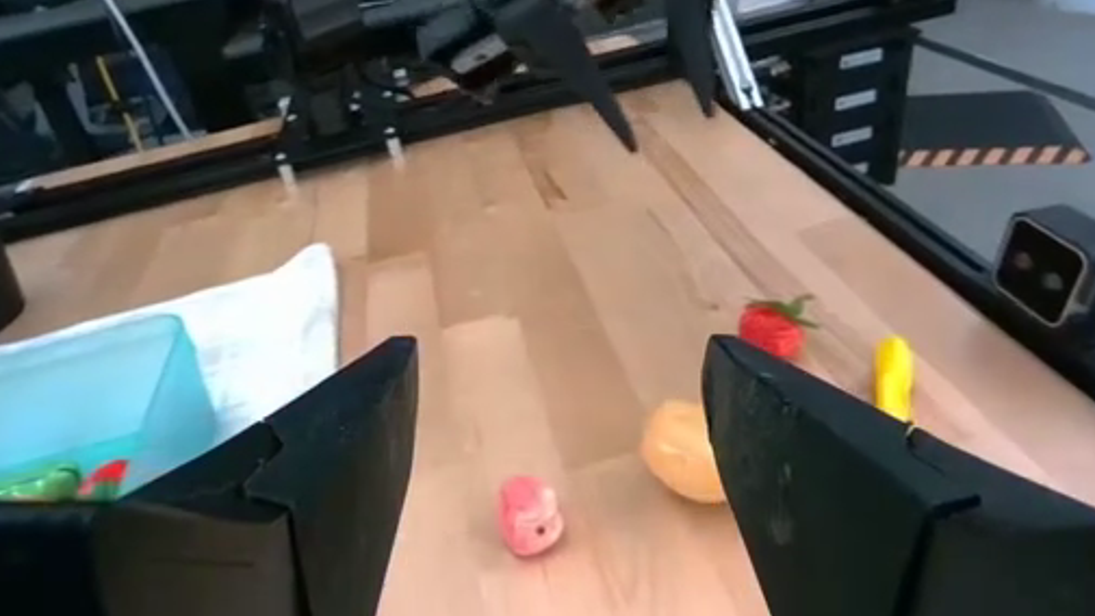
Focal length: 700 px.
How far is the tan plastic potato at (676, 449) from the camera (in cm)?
27.7
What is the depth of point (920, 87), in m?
2.581
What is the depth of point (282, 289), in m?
0.497
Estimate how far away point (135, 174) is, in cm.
71.7
